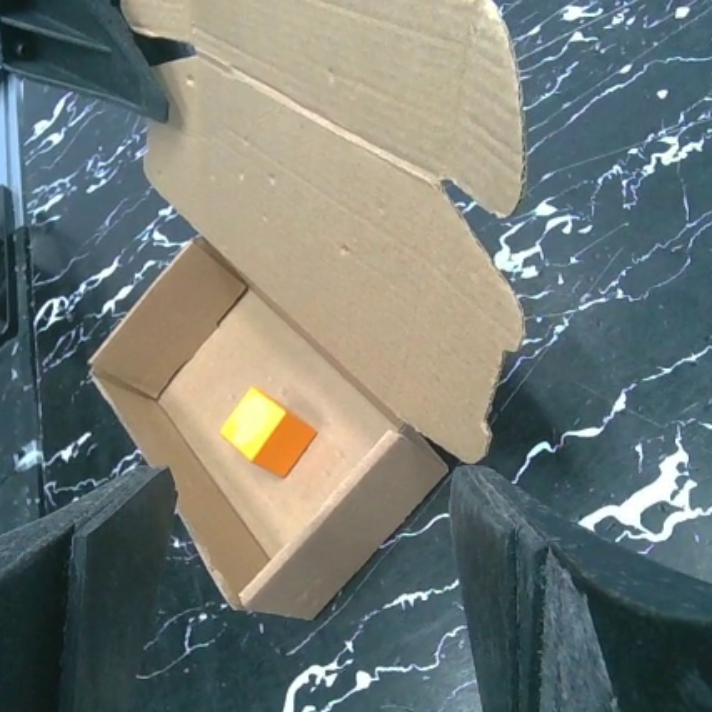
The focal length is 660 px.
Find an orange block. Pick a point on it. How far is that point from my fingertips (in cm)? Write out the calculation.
Where the fingertips would meet: pixel (307, 480), depth ~ 14.9 cm
Orange block: pixel (269, 434), depth ~ 30.3 cm
Ahead = object depth - fingertip depth = 30.3 - 14.9 = 15.4 cm
Right of the fingertips ~ -2.6 cm
Down from the fingertips ~ -0.4 cm
Distance = sqrt(ahead**2 + right**2 + down**2) = sqrt(15.4**2 + (-2.6)**2 + (-0.4)**2) = 15.6 cm
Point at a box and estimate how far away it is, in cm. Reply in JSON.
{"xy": [335, 287], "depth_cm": 25.1}
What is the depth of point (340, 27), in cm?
20.0
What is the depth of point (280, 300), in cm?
29.6
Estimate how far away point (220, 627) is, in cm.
31.3
